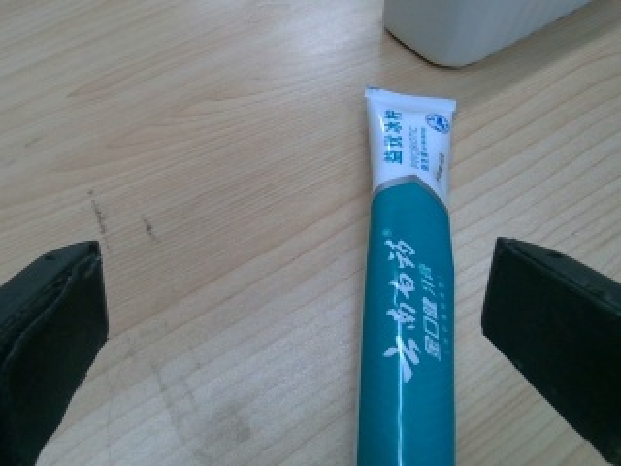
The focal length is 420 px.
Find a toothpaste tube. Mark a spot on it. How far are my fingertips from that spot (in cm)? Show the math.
Where the fingertips would meet: at (286, 261), depth ≈ 11.4 cm
Toothpaste tube: at (406, 389), depth ≈ 13.3 cm
Ahead = object depth - fingertip depth = 13.3 - 11.4 = 1.9 cm
Right of the fingertips ≈ 4.0 cm
Down from the fingertips ≈ 4.2 cm
Straight-line distance = √(ahead² + right² + down²) = √(1.9² + 4.0² + 4.2²) = 6.1 cm
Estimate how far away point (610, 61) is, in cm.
22.7
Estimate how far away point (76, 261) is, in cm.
8.2
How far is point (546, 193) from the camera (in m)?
0.192
